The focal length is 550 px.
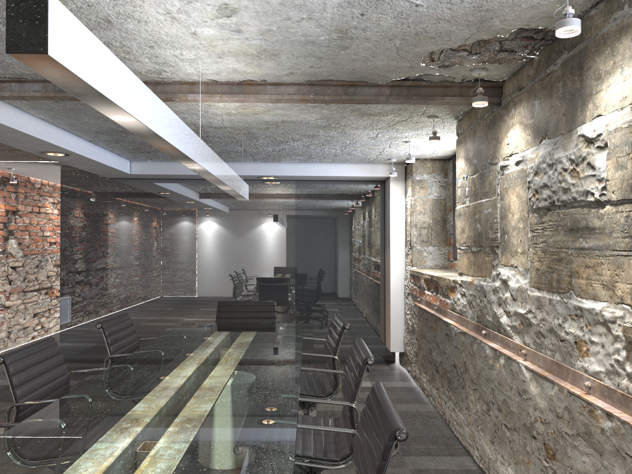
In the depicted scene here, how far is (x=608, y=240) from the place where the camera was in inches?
72.0

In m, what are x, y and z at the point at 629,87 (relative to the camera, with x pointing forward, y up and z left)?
(1.71, 0.47, -0.98)

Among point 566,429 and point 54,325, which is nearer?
point 566,429

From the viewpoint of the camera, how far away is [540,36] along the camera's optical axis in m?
2.26

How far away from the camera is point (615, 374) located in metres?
1.78

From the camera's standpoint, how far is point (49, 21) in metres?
0.95

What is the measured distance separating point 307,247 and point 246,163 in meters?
1.14

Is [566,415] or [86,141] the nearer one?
[566,415]

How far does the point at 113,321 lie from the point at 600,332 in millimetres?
2670

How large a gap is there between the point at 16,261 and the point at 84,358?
1.45 m

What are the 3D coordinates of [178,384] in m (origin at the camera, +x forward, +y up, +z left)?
(2.30, -0.62, 0.58)

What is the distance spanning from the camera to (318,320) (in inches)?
238

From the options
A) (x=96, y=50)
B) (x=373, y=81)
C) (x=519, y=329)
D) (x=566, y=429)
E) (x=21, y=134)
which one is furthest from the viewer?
(x=21, y=134)

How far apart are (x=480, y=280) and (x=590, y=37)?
5.14 ft

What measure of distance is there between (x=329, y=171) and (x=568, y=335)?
3840 millimetres

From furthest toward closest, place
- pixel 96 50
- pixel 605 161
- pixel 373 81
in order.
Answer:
pixel 373 81, pixel 605 161, pixel 96 50

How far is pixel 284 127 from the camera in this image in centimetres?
398

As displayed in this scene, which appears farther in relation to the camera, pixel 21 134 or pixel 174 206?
pixel 174 206

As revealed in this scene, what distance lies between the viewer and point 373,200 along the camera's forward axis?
607cm

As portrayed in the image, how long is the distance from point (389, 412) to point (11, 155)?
4.80 m

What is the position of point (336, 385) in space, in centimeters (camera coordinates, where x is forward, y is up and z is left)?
(320, -87, -12)

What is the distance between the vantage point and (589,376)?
190 centimetres

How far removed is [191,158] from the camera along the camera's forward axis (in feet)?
6.94
